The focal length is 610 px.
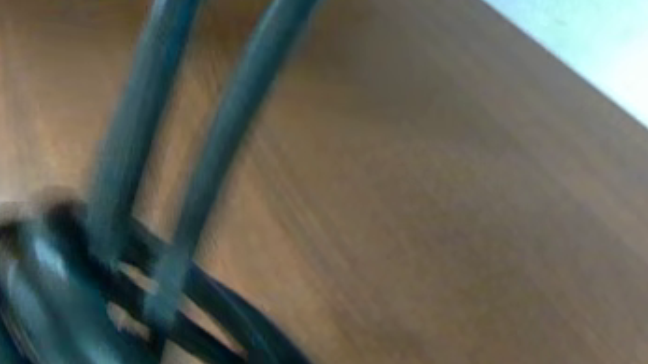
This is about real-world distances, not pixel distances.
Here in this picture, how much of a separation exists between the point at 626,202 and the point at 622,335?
0.161 m

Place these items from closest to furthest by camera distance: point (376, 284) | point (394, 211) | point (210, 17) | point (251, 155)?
1. point (376, 284)
2. point (394, 211)
3. point (251, 155)
4. point (210, 17)

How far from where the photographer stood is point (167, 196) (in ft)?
1.807

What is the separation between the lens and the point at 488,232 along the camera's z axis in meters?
0.553

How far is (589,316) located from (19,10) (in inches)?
29.55

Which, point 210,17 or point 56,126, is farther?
point 210,17

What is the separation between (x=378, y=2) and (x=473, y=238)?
1.440ft

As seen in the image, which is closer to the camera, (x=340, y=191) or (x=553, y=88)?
(x=340, y=191)

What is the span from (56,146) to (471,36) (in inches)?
20.76

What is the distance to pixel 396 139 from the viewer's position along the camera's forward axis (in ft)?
2.106

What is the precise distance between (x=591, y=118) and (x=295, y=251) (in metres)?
0.385

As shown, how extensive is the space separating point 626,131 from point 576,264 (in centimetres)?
22.2

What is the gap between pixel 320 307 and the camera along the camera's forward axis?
0.476 metres

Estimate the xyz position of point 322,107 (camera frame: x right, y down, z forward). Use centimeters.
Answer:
(-0.4, -8.0, 67.4)

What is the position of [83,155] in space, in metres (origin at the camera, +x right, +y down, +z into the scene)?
(-0.238, -0.026, 0.583)

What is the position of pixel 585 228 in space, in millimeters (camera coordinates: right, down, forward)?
(235, 43, 568)

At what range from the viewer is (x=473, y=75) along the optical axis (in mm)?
745

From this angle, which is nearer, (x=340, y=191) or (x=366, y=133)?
(x=340, y=191)

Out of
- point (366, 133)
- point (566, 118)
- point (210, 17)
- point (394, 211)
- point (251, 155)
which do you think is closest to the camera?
point (394, 211)

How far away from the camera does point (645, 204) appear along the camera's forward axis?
599mm

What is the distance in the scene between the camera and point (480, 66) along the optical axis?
761 millimetres

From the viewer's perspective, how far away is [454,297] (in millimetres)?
495

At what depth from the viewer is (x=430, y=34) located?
81.0 cm
